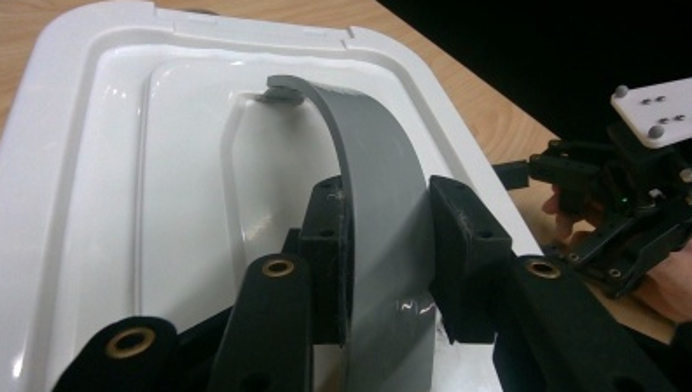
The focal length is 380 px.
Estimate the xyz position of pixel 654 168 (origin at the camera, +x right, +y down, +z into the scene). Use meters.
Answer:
(0.179, -0.016, 0.214)

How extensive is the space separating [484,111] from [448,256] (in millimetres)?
391

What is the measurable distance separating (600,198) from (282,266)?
264 millimetres

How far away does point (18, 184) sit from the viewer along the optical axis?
0.10 metres

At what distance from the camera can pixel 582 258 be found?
0.23 metres

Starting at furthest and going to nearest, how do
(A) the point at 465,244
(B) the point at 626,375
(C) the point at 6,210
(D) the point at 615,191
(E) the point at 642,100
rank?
(D) the point at 615,191, (E) the point at 642,100, (C) the point at 6,210, (A) the point at 465,244, (B) the point at 626,375

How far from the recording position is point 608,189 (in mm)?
249

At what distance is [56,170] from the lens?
0.11 m

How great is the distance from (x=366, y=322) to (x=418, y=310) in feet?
0.05

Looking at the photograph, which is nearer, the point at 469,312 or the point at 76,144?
the point at 469,312

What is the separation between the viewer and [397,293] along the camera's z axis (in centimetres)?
8.3

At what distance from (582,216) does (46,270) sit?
0.31 metres

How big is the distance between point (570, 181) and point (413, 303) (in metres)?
0.24

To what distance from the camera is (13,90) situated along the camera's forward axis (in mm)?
283

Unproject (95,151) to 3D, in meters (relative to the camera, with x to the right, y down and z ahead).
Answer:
(-0.085, -0.015, 0.130)

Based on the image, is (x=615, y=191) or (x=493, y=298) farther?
(x=615, y=191)

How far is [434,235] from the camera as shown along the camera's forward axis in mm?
91

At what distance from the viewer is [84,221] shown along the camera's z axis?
0.358 ft

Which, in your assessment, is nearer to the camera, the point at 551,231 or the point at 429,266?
the point at 429,266

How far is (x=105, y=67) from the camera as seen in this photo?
6.38 inches

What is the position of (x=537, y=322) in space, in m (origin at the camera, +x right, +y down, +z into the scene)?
(0.029, 0.019, 0.056)

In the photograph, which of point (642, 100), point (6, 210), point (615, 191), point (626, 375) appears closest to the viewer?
point (626, 375)

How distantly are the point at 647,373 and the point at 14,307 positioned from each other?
120mm
